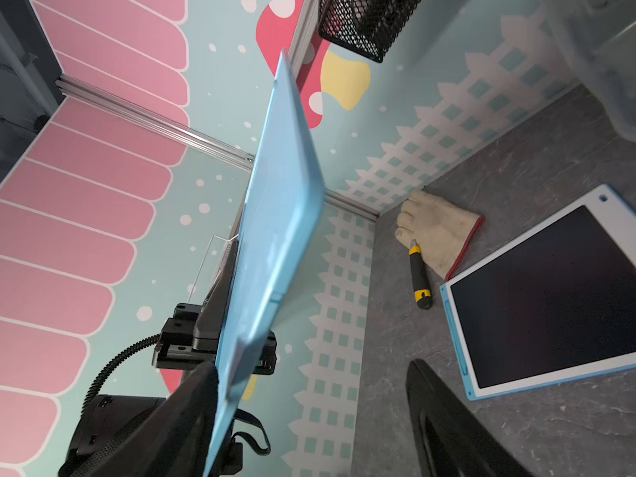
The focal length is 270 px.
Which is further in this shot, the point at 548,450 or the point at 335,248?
the point at 335,248

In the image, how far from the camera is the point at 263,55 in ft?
1.769

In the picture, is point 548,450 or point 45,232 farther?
point 45,232

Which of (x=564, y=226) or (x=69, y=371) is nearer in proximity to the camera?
(x=564, y=226)

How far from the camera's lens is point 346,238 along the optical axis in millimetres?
883

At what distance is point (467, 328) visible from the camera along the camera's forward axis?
0.460m

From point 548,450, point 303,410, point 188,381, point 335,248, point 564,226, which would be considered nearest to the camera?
point 188,381

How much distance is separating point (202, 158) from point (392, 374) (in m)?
0.759

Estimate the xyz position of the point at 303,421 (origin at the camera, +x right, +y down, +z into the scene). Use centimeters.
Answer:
(-3.7, 42.4, 67.0)

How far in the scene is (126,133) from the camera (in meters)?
0.749

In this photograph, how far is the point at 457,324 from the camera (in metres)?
0.478

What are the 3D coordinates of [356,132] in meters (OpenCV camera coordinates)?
(0.090, -0.236, 0.635)

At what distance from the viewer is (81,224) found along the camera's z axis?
2.104ft

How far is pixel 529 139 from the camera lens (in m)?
0.476

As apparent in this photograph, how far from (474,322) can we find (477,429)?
45.5 cm

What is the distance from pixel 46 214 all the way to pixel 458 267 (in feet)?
3.048

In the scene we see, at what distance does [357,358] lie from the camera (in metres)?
0.767

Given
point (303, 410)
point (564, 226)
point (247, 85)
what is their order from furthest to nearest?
point (303, 410)
point (247, 85)
point (564, 226)

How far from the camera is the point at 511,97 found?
49.0 cm

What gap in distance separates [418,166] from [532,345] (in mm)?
431

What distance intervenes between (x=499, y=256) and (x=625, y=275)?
0.496 feet

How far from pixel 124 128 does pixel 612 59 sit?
97.3 cm

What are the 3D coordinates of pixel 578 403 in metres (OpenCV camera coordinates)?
(0.295, 0.174, 0.311)
